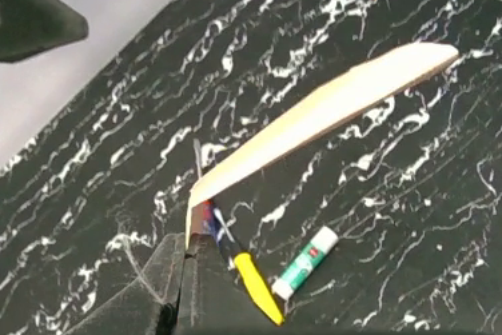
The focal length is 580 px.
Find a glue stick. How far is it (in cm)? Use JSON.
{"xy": [323, 239], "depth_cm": 57.1}
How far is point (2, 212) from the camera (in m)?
0.782
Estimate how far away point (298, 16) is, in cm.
76.0
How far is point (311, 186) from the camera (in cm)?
62.5
